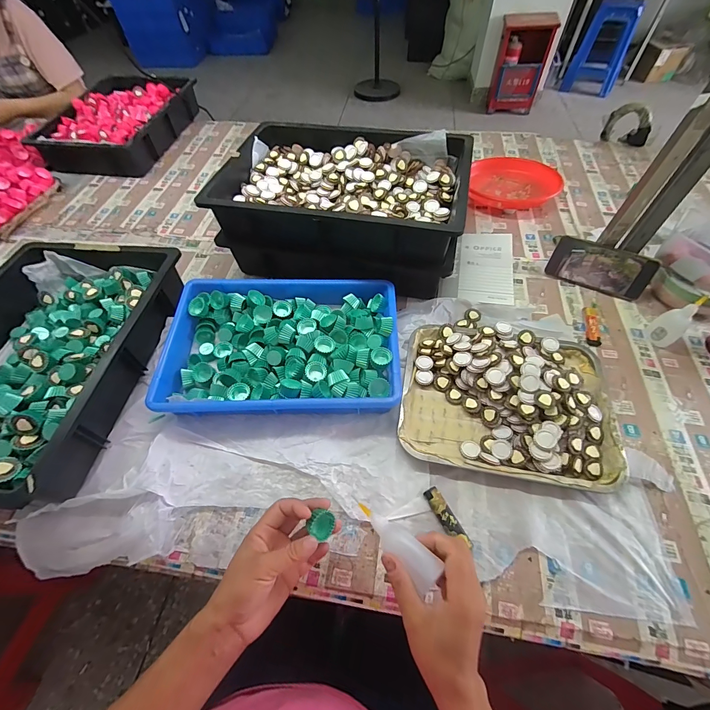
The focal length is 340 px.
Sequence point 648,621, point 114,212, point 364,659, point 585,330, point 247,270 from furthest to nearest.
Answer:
point 114,212
point 247,270
point 585,330
point 364,659
point 648,621

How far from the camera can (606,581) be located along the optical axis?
15.28 inches

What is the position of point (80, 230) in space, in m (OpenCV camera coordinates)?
(-0.661, -0.300, 0.810)

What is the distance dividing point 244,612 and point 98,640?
105.4cm

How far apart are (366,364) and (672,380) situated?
489mm

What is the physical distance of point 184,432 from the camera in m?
0.508

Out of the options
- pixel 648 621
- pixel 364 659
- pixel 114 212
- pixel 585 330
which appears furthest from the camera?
pixel 114 212

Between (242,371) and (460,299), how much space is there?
0.409 m

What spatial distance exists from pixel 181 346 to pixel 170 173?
65.7 cm

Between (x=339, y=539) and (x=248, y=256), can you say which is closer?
(x=339, y=539)

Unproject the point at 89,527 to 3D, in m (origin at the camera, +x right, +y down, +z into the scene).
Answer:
(-0.350, 0.227, 0.443)

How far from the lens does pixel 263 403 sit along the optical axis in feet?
1.561

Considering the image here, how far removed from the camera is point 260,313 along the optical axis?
0.585 m

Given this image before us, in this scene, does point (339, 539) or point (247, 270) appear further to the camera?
point (247, 270)

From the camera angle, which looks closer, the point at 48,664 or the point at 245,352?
the point at 245,352

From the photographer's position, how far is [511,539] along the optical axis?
0.418 m

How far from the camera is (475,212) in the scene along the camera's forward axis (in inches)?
31.28

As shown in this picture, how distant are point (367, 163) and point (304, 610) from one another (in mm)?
797

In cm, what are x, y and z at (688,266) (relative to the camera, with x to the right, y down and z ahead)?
(59.3, -15.8, 59.6)

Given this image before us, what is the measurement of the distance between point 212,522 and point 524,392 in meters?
0.462

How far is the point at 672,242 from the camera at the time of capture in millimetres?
603

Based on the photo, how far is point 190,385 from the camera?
539 mm

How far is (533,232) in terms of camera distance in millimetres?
744
